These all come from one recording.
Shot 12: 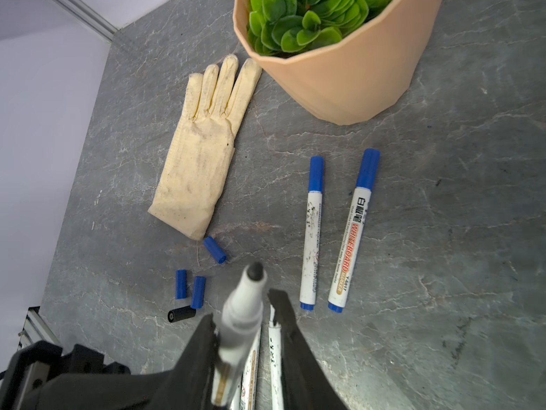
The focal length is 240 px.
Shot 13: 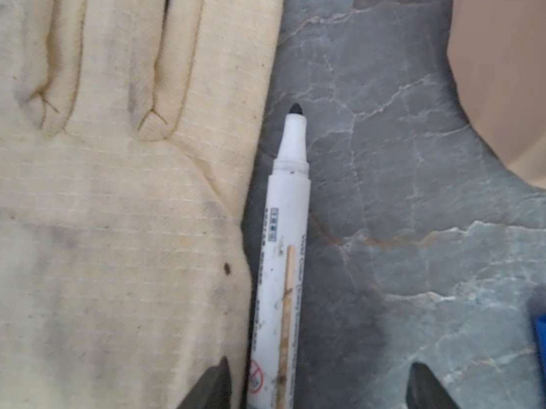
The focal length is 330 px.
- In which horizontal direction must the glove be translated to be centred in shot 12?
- right
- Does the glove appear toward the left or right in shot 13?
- left
